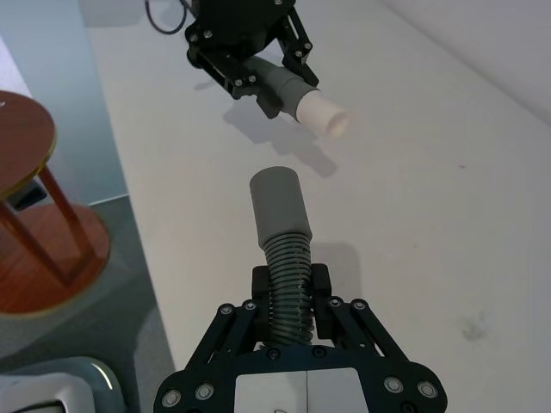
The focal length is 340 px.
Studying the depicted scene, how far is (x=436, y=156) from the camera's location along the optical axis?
1.072 feet

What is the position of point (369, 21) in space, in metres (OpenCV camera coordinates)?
(0.136, -0.271, 0.492)

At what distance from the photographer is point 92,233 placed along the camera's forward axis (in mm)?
1024

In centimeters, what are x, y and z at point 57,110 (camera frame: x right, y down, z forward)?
(-55.1, -24.1, 84.0)

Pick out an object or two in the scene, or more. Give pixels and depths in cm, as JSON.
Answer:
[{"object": "round wooden stool", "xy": [39, 207], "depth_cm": 105.6}]

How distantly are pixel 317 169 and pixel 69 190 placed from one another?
103.6 cm

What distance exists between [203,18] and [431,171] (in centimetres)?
23.0

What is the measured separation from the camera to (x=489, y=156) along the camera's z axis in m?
0.331

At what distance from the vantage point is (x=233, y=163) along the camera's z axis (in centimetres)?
29.9

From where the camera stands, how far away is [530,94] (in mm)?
424

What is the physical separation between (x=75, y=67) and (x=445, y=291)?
0.888 m

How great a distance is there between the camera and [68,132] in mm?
904

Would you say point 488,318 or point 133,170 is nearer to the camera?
point 488,318

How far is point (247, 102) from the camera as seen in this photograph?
0.348 metres

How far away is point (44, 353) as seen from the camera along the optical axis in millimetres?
848

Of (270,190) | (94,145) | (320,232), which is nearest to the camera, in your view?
(270,190)

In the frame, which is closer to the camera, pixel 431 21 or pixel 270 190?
pixel 270 190

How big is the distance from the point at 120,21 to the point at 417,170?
0.404 meters
